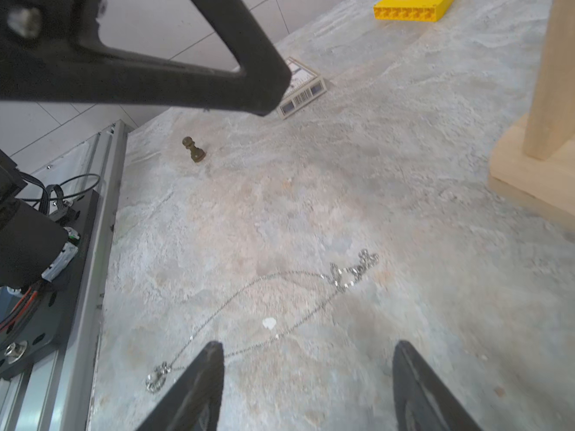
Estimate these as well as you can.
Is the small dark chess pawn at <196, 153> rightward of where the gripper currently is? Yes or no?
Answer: no
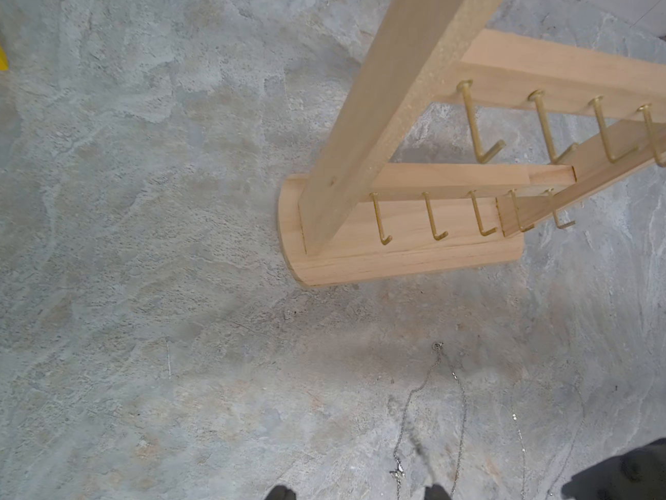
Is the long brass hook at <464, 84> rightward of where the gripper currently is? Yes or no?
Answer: yes
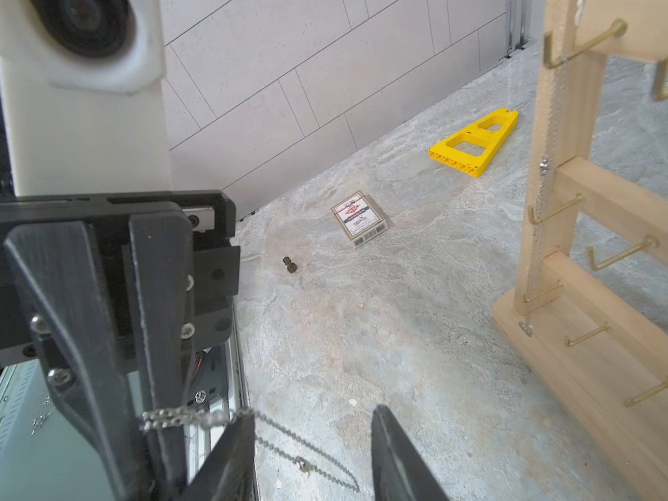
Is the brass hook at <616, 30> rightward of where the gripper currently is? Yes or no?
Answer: yes
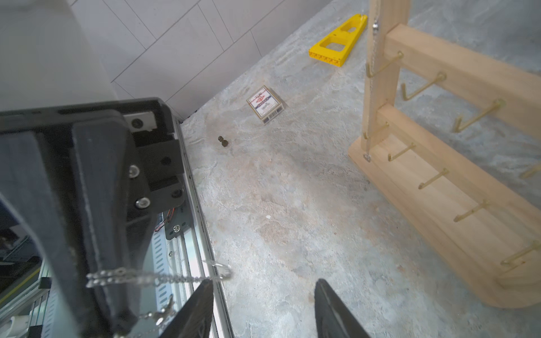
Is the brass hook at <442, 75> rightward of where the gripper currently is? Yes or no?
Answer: yes
